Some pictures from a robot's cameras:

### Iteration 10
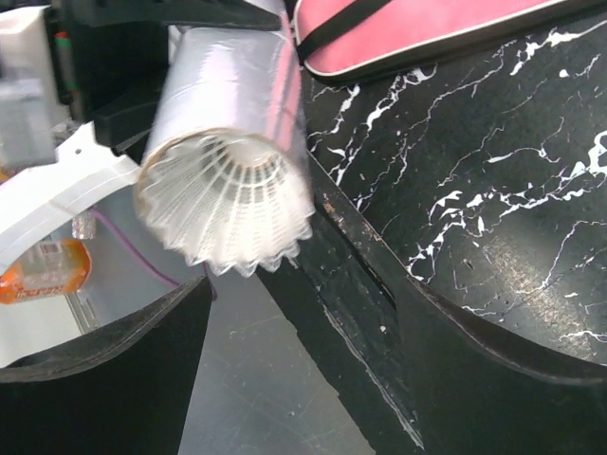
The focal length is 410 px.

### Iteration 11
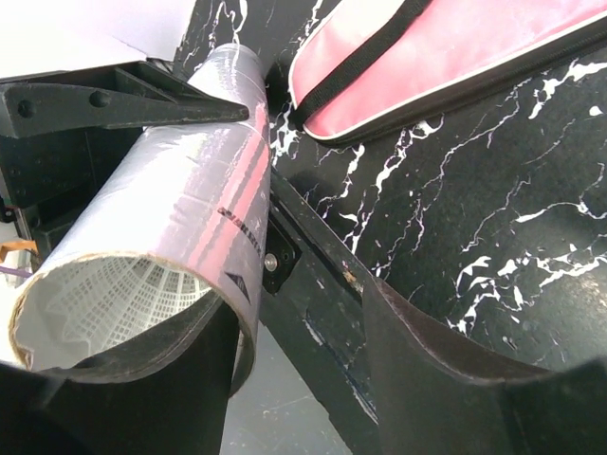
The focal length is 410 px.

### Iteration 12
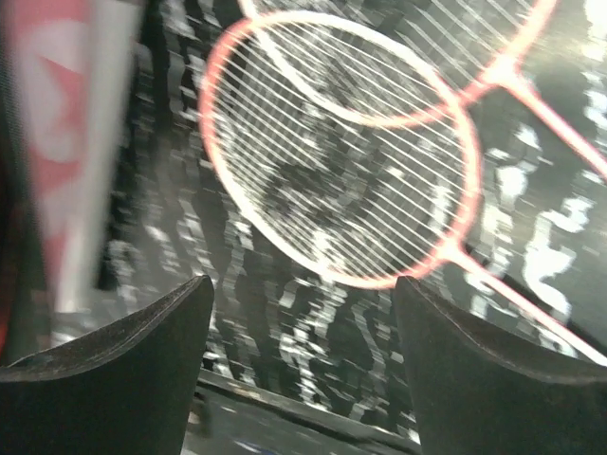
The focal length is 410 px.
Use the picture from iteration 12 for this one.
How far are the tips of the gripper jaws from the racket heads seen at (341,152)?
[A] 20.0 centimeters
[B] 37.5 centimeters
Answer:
[A] 20.0 centimeters
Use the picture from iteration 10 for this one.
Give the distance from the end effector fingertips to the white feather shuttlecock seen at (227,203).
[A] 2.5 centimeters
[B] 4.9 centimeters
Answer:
[B] 4.9 centimeters
